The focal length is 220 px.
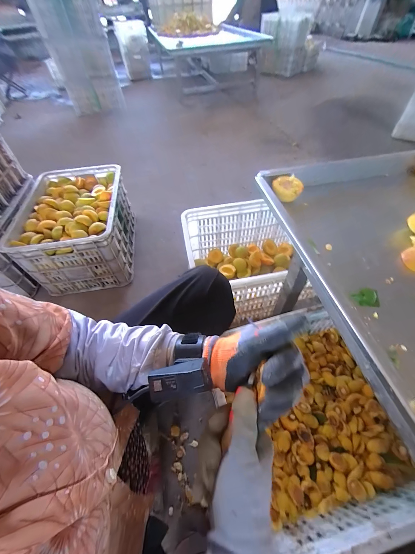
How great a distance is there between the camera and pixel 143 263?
1.078m

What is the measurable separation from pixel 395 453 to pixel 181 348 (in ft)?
1.813

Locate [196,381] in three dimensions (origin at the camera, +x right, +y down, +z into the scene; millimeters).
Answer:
(-11, 106, 221)

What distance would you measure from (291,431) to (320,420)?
84 mm

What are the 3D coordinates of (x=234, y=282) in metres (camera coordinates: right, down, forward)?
(0.071, 0.014, 0.581)

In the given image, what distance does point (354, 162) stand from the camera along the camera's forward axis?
0.615 metres

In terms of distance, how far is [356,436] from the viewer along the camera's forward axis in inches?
19.18

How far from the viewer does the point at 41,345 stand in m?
0.226

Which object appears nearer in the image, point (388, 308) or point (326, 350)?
point (388, 308)

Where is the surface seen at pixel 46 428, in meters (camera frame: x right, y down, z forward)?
(-0.129, 0.122, 0.175)

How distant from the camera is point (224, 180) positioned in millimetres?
1909

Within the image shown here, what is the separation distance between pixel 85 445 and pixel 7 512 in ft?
0.191

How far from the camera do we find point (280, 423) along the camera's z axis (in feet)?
1.731

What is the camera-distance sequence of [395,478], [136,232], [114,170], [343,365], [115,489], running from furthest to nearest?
[136,232]
[114,170]
[343,365]
[395,478]
[115,489]

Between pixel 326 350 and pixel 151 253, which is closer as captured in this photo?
pixel 326 350

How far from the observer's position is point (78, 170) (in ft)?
3.142

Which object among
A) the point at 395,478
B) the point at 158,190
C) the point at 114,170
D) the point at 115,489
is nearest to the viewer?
the point at 115,489

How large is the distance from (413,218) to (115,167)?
3.438 feet

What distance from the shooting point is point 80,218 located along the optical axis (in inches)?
29.55

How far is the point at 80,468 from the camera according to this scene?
180 millimetres

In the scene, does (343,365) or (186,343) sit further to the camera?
(343,365)

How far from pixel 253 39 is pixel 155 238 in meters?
2.182

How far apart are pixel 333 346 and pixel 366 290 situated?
283mm
